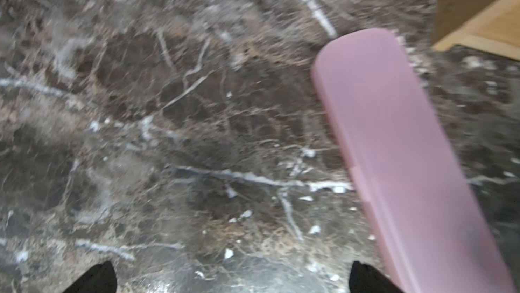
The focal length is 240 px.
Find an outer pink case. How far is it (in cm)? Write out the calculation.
Pixel: (444, 262)
Edge pixels: (363, 205), (458, 162)
Apparent size = sqrt((458 - 363)^2 + (205 - 162)^2) = 104 px
Physical size ≈ 7.6 cm
Distance = focal length * physical size / apparent size = 240 * 7.6 / 104 = 17.5 cm
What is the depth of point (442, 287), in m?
0.157
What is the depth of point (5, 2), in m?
0.216
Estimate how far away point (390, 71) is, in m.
0.189
